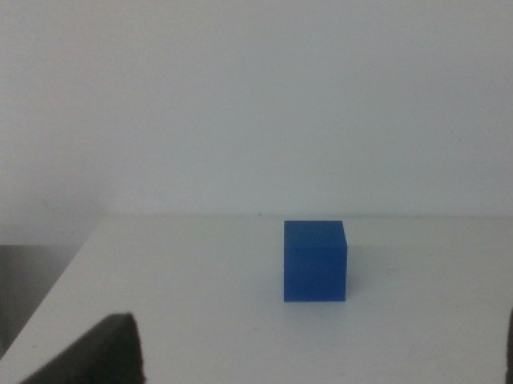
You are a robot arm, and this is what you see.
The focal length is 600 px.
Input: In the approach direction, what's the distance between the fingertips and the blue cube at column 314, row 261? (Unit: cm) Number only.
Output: 32.4
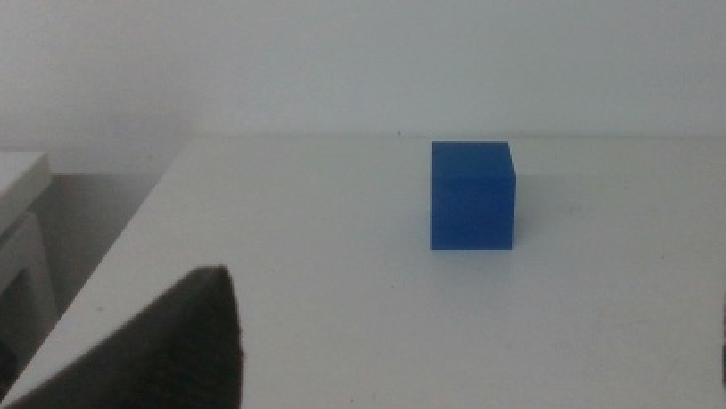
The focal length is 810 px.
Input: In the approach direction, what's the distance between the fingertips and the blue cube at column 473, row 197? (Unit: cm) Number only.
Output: 32.5
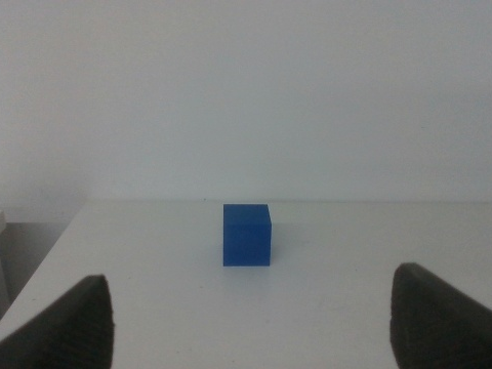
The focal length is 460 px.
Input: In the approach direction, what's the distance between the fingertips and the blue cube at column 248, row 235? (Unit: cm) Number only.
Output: 32.5
